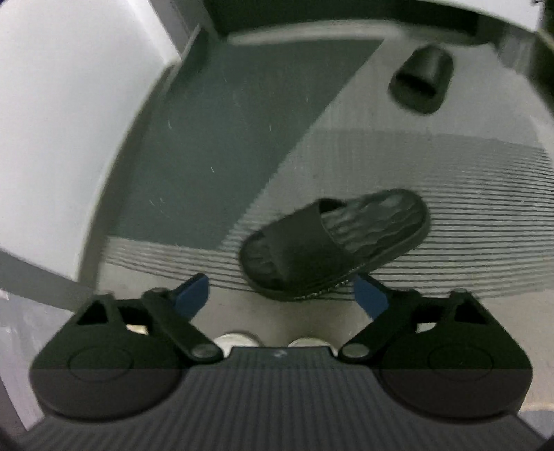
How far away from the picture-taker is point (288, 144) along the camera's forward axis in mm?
465

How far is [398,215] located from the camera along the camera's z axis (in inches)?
13.01

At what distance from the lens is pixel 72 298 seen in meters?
0.372

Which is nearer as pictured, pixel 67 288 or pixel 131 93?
pixel 67 288

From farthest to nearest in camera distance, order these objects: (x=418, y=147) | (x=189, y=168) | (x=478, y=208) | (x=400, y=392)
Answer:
(x=189, y=168), (x=418, y=147), (x=478, y=208), (x=400, y=392)

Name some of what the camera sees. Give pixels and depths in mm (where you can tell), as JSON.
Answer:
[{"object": "black slide sandal", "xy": [332, 243]}, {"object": "striped mat", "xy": [467, 194], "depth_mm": 350}]

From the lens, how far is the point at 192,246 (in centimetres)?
42.5

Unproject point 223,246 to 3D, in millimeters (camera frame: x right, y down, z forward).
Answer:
(-94, 42, 411)

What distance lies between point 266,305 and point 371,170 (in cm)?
27.2

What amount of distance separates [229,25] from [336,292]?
2.866 ft

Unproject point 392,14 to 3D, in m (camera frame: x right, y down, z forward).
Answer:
(0.347, -0.646, 0.562)

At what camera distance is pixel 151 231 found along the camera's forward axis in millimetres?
458

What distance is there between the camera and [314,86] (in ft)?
1.696

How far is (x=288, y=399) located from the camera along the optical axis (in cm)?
4.4

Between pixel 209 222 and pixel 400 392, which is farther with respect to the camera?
pixel 209 222

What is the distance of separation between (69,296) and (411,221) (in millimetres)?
615

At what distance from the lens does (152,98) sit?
60.1cm

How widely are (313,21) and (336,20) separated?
0.246 feet
